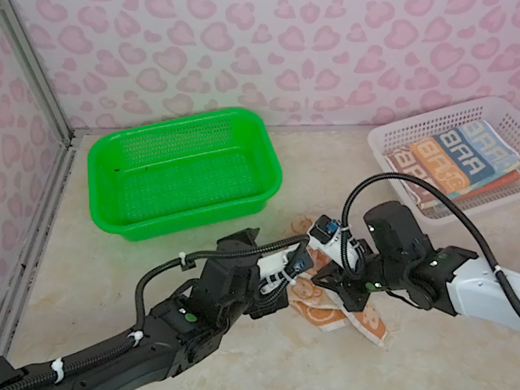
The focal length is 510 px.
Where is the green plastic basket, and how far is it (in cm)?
(145, 181), 113.6 cm
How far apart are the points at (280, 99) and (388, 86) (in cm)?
25.4
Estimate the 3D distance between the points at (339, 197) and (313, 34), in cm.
35.0
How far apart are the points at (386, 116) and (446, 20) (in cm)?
27.2
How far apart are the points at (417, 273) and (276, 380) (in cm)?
35.5
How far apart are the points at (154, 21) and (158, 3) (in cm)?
4.4
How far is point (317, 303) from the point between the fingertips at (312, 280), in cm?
8.9
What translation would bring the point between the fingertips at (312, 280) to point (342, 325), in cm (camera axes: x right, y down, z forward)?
5.5, 8.8, 3.7
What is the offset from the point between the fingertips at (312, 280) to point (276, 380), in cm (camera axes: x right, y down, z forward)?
-6.0, 17.1, 0.2
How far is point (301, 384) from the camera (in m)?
0.860
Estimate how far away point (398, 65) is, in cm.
113.3
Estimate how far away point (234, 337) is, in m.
0.908
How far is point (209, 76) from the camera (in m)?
1.153
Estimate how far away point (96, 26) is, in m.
1.052
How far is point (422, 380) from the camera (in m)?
0.859
